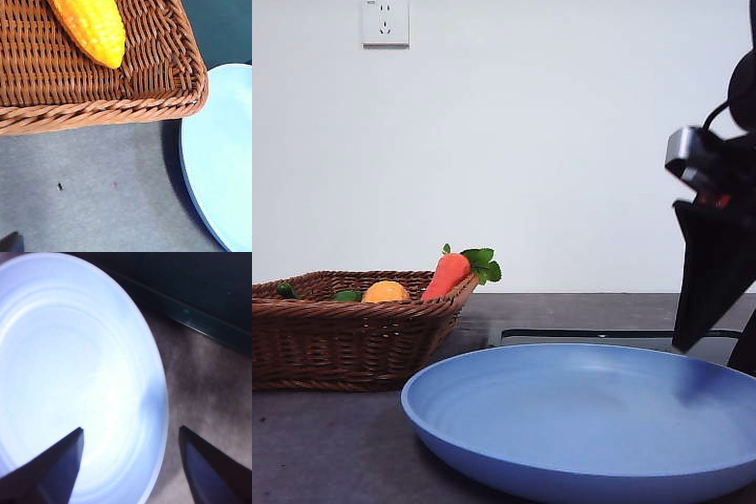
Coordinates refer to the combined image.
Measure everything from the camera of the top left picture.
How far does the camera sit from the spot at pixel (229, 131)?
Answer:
40.7 cm
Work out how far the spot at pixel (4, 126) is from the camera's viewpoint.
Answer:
22.8 cm
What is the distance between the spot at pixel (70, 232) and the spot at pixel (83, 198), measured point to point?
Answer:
2.6 cm
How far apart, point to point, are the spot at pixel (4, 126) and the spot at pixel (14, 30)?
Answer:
11.7 cm
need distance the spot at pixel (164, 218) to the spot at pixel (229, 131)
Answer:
11.9 cm
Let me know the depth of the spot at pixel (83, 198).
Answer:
30.9 cm
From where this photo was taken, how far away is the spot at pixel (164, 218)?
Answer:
33.5 cm
